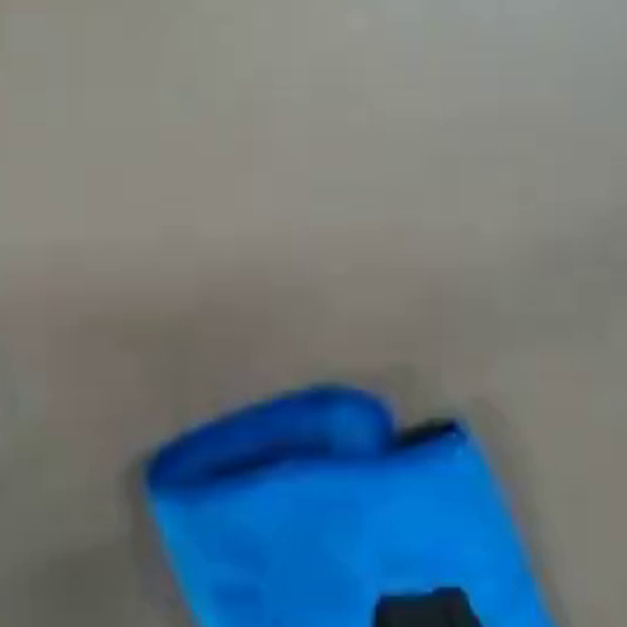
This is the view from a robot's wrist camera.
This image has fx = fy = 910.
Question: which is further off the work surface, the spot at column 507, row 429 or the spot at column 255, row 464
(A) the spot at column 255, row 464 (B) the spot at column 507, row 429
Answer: A

